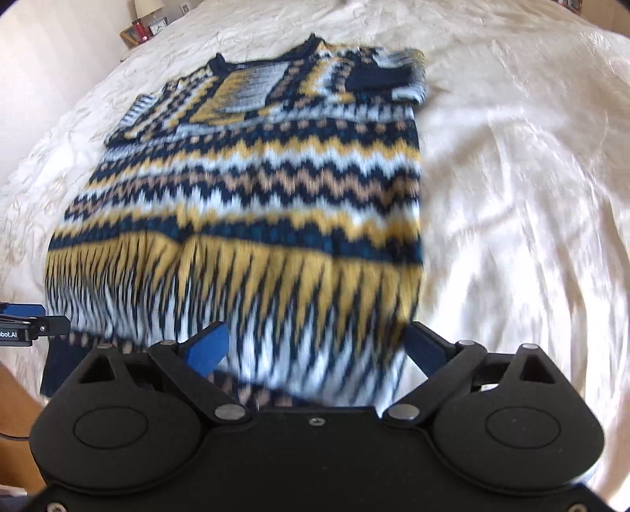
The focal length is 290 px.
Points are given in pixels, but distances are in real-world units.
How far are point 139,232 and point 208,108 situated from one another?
0.550ft

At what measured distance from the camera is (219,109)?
274 millimetres

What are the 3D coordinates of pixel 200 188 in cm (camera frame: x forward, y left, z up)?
(21.4, 9.3, 5.5)

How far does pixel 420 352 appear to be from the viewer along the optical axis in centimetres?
10.8

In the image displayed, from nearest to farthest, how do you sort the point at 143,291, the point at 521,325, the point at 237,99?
the point at 521,325 < the point at 143,291 < the point at 237,99

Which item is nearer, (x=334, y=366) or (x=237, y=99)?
(x=334, y=366)

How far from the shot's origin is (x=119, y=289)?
18.8cm

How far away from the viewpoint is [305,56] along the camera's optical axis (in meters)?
0.33

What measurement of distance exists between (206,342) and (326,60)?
1.141ft

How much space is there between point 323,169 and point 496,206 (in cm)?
12.1

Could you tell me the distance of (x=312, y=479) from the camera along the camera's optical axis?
3.9cm

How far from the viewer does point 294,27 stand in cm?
42.1

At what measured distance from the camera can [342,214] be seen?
0.18m

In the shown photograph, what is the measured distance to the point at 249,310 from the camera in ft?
0.54

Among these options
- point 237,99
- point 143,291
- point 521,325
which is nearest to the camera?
point 521,325

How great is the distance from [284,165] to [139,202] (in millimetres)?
136

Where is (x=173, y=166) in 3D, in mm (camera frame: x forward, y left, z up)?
(243, 136, 86)

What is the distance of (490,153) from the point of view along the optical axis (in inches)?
7.26

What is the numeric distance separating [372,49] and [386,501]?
1.406 ft

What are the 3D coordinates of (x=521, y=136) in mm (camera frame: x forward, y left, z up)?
(189, -171, 103)

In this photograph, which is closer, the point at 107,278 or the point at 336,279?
the point at 336,279

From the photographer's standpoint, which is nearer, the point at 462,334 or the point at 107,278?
the point at 462,334

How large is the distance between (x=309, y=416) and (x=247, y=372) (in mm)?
120
